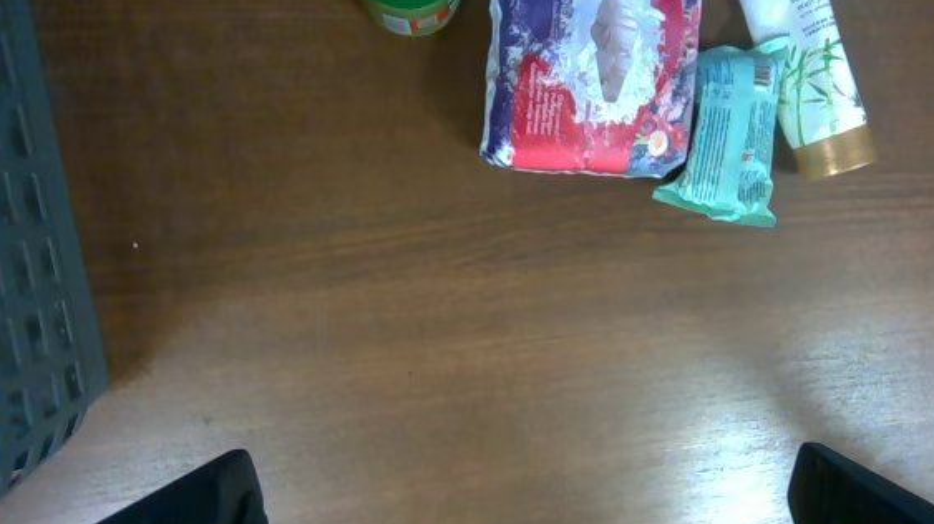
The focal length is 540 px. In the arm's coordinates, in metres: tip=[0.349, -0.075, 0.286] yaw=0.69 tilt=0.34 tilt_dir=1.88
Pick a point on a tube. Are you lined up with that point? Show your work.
Tube: pixel (795, 12)
Where the gripper would land: (475, 276)
Offset right in the picture ≈ 0.207 m
Offset up in the picture ≈ 0.178 m
Picture right, in the arm's axes = (cos(yaw), sin(yaw)) = (cos(0.69), sin(0.69)) = (0.771, 0.637)
Picture up, in the arm's axes = (-sin(yaw), cos(yaw)) = (-0.637, 0.771)
Move = offset right × picture right + offset up × picture up = 0.207 × (0.771, 0.637) + 0.178 × (-0.637, 0.771) = (0.046, 0.269) m
New position = tip + move = (0.349, -0.075) + (0.046, 0.269) = (0.395, 0.194) m
Length of the move = √(0.046² + 0.269²) = 0.273 m
Lined up (within 0.02 m)? 0.273 ≥ 0.02, so no
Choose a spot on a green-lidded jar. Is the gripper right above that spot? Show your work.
Green-lidded jar: pixel (412, 10)
Where the gripper would land: (475, 276)
Offset right in the picture ≈ -0.036 m
Offset up in the picture ≈ 0.156 m
Picture right, in the arm's axes = (cos(yaw), sin(yaw)) = (cos(0.69), sin(0.69)) = (0.771, 0.637)
Picture up, in the arm's axes = (-sin(yaw), cos(yaw)) = (-0.637, 0.771)
Move = offset right × picture right + offset up × picture up = -0.036 × (0.771, 0.637) + 0.156 × (-0.637, 0.771) = (-0.127, 0.097) m
New position = tip + move = (0.349, -0.075) + (-0.127, 0.097) = (0.222, 0.022) m
Length of the move = √((-0.127)² + 0.097²) = 0.160 m
Lined up (within 0.02 m)? 0.160 ≥ 0.02, so no
